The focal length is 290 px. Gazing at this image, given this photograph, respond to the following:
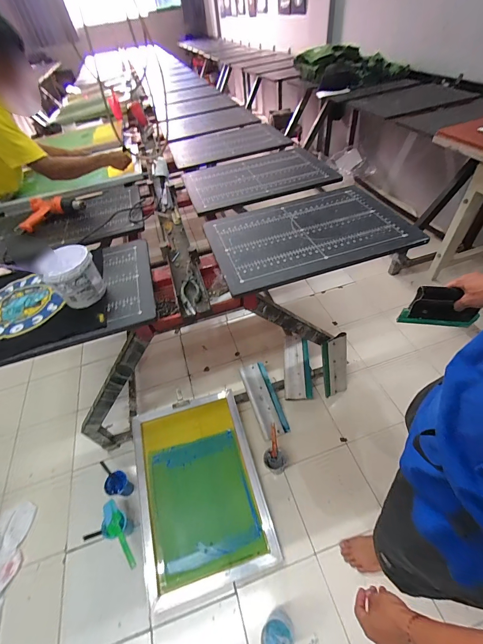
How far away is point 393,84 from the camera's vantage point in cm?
204.4

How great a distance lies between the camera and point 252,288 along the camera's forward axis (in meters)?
0.770

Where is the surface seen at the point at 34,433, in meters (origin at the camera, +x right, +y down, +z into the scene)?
(-1.083, 0.585, 1.502)

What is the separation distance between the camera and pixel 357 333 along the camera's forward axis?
1.722 m

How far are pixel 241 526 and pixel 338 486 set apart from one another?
0.441m

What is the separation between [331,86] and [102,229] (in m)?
2.172

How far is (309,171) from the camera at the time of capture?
48.98 inches

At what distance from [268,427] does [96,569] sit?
0.867m

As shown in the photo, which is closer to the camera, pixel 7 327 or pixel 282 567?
pixel 7 327

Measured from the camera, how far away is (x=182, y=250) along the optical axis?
0.908 metres

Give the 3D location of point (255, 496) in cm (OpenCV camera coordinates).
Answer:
(6.0, 72.6, 119.6)

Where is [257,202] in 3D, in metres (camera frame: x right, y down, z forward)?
(0.061, -0.469, 1.125)

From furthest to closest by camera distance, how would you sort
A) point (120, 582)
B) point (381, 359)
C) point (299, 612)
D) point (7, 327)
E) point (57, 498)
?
1. point (381, 359)
2. point (57, 498)
3. point (120, 582)
4. point (299, 612)
5. point (7, 327)

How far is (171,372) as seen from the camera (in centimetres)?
178.3

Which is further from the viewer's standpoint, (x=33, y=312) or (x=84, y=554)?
(x=84, y=554)

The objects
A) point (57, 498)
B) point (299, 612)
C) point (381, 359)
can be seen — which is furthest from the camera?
point (381, 359)

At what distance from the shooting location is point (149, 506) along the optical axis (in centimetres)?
116.9

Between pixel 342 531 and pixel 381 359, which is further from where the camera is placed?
pixel 381 359

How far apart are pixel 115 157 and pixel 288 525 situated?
184.0 cm

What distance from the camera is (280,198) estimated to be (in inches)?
44.35

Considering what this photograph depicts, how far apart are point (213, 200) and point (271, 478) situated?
1201 millimetres

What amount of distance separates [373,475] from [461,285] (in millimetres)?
980

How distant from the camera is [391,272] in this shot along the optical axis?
1.994m
